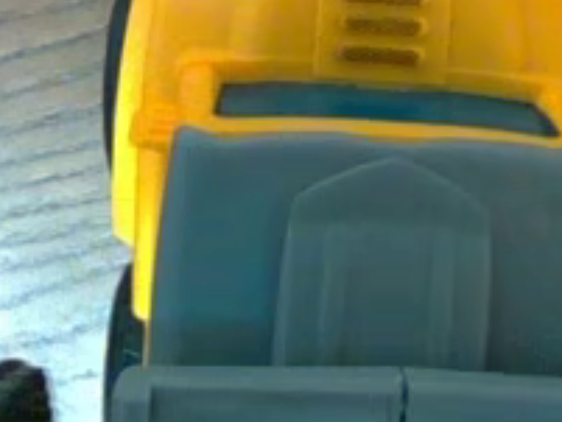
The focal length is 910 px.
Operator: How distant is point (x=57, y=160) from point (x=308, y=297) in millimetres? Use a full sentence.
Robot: The straight-line distance between point (x=308, y=297) and point (x=57, y=160) is 81 mm.
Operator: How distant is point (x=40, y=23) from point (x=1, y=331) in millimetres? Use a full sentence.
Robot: The straight-line distance between point (x=1, y=331) and point (x=40, y=23) is 52 mm.
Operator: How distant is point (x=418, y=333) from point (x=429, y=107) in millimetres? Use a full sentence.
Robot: The straight-line distance between point (x=429, y=107) and point (x=418, y=333) is 22 mm.
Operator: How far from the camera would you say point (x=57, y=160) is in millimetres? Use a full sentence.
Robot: Point (x=57, y=160) has a depth from the camera of 144 mm.
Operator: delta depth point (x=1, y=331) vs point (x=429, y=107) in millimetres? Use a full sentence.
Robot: The camera's distance to point (x=1, y=331) is greater than its distance to point (x=429, y=107) by 71 mm.
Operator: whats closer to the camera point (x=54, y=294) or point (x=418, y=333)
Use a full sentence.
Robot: Comparing how far point (x=54, y=294) and point (x=418, y=333) are from the camera, the nearer is point (x=418, y=333).
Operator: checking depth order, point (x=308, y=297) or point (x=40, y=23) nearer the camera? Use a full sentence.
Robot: From the camera's viewpoint, the closer of point (x=308, y=297) and point (x=40, y=23) is point (x=308, y=297).
